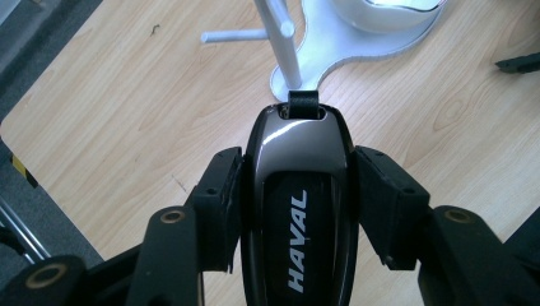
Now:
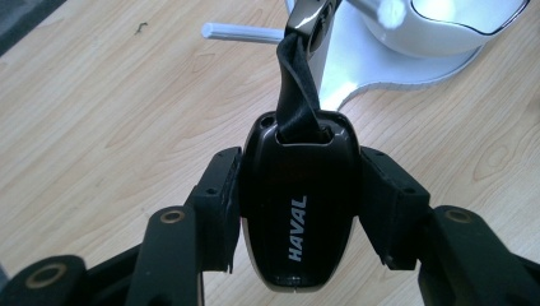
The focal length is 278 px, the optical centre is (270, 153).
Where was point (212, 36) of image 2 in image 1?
[207, 41]
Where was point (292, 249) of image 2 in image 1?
moved
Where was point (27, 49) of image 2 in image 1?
[68, 57]
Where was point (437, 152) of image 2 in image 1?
[403, 110]
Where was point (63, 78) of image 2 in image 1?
[98, 78]
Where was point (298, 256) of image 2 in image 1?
moved
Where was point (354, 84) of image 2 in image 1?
[331, 60]
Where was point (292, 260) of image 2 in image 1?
moved
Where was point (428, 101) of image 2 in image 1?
[395, 68]
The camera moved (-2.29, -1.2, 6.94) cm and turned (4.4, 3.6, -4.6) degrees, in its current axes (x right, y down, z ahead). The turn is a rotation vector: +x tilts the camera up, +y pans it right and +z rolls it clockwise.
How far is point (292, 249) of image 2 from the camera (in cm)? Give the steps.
Match in image 1: it moved, so can't triangulate
Estimated depth: about 9.6 cm
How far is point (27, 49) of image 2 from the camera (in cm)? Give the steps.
Match in image 1: (68, 57)
Lens distortion: small
Corrected for the turn = (68, 57) rotated by (-4.4, -3.6, 4.6) degrees = (54, 60)
Shift in x = 54 - 27 = 27 px
Pixels from centre = 54 - 270 = -216 px
Depth = (focal length * move right - pixels from centre * move ahead) / shift = (278 * (-2.29) - (-216) * 6.94) / 27 = (-636.62 - (-1499.04)) / 27 = 862.42 / 27 = 31.9 cm
